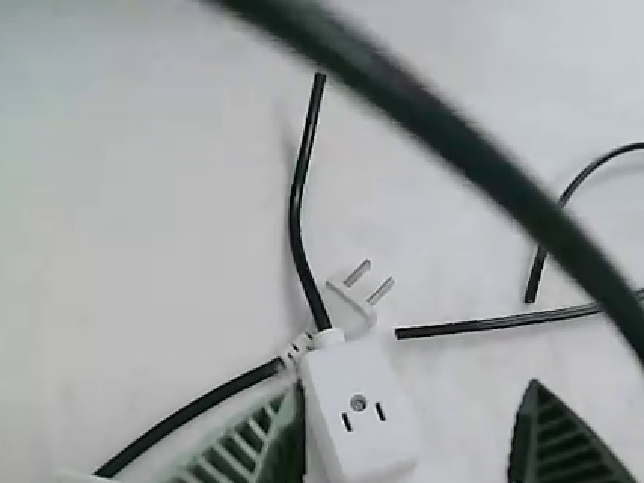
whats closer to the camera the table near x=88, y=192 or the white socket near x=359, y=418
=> The white socket.
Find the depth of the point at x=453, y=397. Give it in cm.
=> Roughly 22.7 centimeters.
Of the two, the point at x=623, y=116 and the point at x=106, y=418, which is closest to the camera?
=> The point at x=106, y=418.
